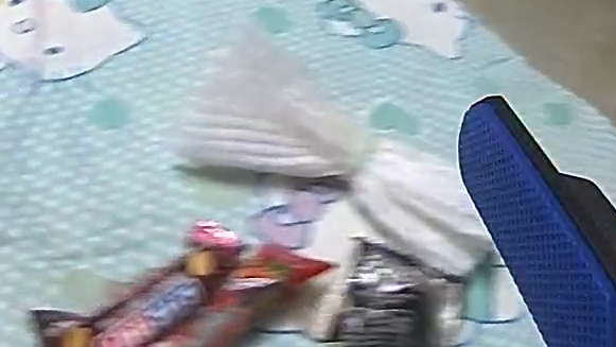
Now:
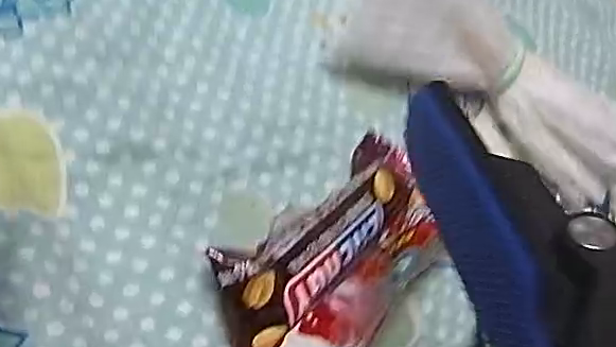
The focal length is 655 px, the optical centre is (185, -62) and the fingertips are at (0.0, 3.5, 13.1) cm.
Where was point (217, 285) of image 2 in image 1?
[45, 339]
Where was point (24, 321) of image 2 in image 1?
out of view
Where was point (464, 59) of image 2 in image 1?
[305, 153]
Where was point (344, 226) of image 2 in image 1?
[157, 296]
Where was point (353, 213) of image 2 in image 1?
[167, 286]
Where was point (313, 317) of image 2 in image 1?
out of view
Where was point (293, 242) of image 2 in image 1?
[106, 307]
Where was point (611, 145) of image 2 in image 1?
[475, 218]
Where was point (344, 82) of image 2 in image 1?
[195, 179]
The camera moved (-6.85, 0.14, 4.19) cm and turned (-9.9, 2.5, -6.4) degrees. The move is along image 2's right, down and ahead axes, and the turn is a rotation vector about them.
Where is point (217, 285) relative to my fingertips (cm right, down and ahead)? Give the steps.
Same point in image 1: (45, 339)
Lens distortion: too large to triangulate
Estimated depth ≈ 14.5 cm
Right of the camera ≈ 0.8 cm
Down from the camera ≈ 8.6 cm
From the fingertips = (right, down, depth) - fingertips = (0.8, 8.6, 14.5) - (0.0, 3.5, 13.1) = (0.8, 5.1, 1.4) cm
Between the fingers? no
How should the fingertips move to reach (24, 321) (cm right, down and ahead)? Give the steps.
Same point in image 1: out of view, so can't triangulate
Estimated depth ≈ 12.5 cm
Right of the camera ≈ -3.6 cm
Down from the camera ≈ 8.6 cm
From the fingertips = (right, down, depth) - fingertips = (-3.6, 8.6, 12.5) - (0.0, 3.5, 13.1) = (-3.6, 5.1, -0.6) cm
Between the fingers? no
